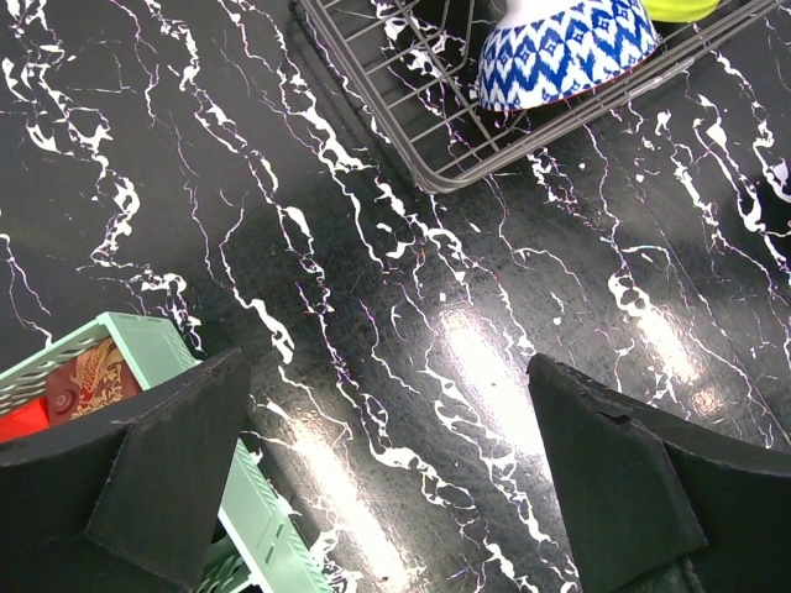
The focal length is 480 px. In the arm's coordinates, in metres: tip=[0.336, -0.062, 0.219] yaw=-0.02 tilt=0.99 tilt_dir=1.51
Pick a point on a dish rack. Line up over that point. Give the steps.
Dish rack: at (408, 52)
Where the gripper would land: (372, 362)
Gap right in the picture ≈ 0.023 m
Gap up in the picture ≈ 0.244 m
Picture right, in the arm's axes = (cos(yaw), sin(yaw)) = (cos(-0.02), sin(-0.02)) = (1.000, -0.020)
Picture up, in the arm's axes = (-sin(yaw), cos(yaw)) = (0.020, 1.000)
Move = gap right * picture right + gap up * picture up = 0.023 * (1.000, -0.020) + 0.244 * (0.020, 1.000) = (0.028, 0.244) m
Goal = tip + move = (0.336, -0.062) + (0.028, 0.244) = (0.364, 0.182) m
Distance to move = sqrt(0.028^2 + 0.244^2) = 0.246 m
Already lined up (within 0.02 m)? 0.246 >= 0.02, so no
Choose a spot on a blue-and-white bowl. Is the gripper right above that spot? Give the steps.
Blue-and-white bowl: at (553, 50)
Where the gripper would land: (372, 362)
Gap right in the picture ≈ 0.098 m
Gap up in the picture ≈ 0.182 m
Picture right, in the arm's axes = (cos(yaw), sin(yaw)) = (cos(-0.02), sin(-0.02)) = (1.000, -0.020)
Picture up, in the arm's axes = (-sin(yaw), cos(yaw)) = (0.020, 1.000)
Move = gap right * picture right + gap up * picture up = 0.098 * (1.000, -0.020) + 0.182 * (0.020, 1.000) = (0.102, 0.180) m
Goal = tip + move = (0.336, -0.062) + (0.102, 0.180) = (0.438, 0.118) m
Distance to move = sqrt(0.102^2 + 0.180^2) = 0.207 m
Lined up (within 0.02 m)? 0.207 >= 0.02, so no
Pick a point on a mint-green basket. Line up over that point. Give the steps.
Mint-green basket: at (262, 552)
Where the gripper would land: (372, 362)
Gap right in the picture ≈ -0.061 m
Gap up in the picture ≈ -0.106 m
Picture right, in the arm's axes = (cos(yaw), sin(yaw)) = (cos(-0.02), sin(-0.02)) = (1.000, -0.020)
Picture up, in the arm's axes = (-sin(yaw), cos(yaw)) = (0.020, 1.000)
Move = gap right * picture right + gap up * picture up = -0.061 * (1.000, -0.020) + (-0.106) * (0.020, 1.000) = (-0.063, -0.105) m
Goal = tip + move = (0.336, -0.062) + (-0.063, -0.105) = (0.273, -0.167) m
Distance to move = sqrt((-0.063)^2 + (-0.105)^2) = 0.122 m
Already lined up (within 0.02 m)? 0.122 >= 0.02, so no
